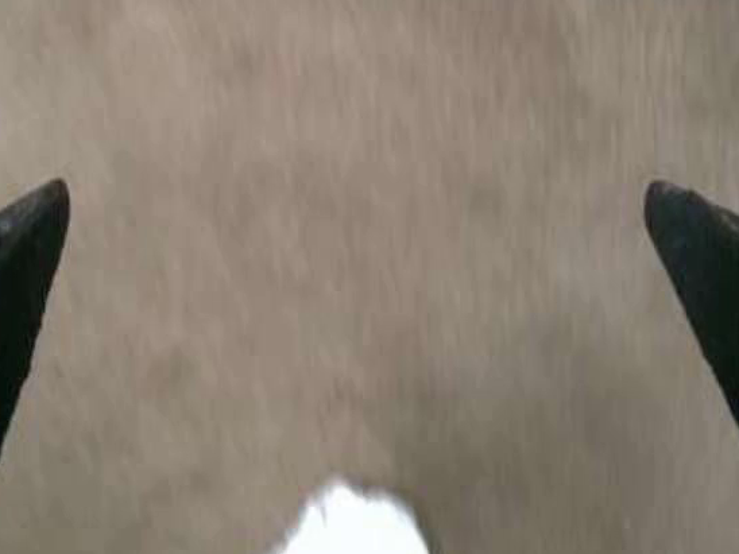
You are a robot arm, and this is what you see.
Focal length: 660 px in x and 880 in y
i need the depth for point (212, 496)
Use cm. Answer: 37.0 centimetres
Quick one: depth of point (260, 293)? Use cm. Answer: 40.8 centimetres
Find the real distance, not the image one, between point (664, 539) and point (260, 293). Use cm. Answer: 25.1 centimetres
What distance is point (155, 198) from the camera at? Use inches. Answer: 16.6 inches
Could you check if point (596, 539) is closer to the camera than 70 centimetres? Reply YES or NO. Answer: YES
